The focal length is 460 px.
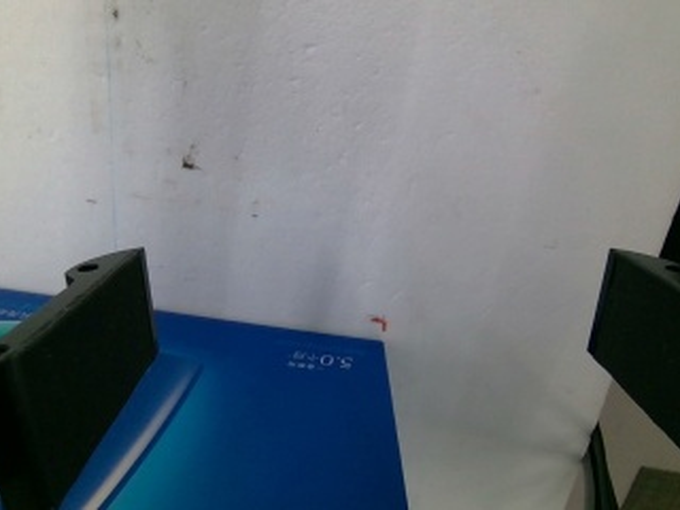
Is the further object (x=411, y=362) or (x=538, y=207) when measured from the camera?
(x=411, y=362)

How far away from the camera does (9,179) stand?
238 mm

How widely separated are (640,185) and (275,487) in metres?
0.228

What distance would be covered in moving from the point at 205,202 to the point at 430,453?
0.208 metres

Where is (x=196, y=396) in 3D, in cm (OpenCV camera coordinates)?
(-6.1, 6.0, 19.5)

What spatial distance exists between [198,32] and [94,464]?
0.615ft

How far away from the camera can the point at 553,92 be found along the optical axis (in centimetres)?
22.6

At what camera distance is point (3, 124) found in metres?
0.229

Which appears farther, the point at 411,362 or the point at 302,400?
the point at 411,362

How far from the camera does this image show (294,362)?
231mm

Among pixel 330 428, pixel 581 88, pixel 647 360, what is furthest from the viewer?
pixel 581 88

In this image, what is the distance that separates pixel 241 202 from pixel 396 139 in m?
0.087

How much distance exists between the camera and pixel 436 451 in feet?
0.967

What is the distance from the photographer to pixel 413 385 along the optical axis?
0.279m

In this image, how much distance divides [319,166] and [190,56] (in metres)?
0.081

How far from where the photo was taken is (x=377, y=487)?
0.538 ft

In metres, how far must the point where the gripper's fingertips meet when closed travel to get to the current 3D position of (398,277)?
0.145

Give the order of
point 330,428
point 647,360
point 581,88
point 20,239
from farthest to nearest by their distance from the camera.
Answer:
1. point 20,239
2. point 581,88
3. point 330,428
4. point 647,360

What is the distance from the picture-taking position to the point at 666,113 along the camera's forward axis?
229 millimetres

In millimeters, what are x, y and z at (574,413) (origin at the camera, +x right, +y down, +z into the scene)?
(145, 98, 285)

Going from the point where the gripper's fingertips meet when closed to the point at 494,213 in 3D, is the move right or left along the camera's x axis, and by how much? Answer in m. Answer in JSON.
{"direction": "right", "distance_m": 0.074}

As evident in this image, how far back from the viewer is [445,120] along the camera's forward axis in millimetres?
230

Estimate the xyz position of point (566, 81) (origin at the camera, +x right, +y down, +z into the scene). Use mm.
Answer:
(109, -84, 224)

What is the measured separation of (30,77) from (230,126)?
10.0 centimetres

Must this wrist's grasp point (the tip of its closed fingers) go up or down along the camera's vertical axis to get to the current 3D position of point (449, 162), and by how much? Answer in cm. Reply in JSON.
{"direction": "up", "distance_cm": 5.5}

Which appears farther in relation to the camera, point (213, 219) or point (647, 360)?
point (213, 219)

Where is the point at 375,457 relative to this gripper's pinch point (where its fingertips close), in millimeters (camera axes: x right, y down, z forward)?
(6, 71, 64)
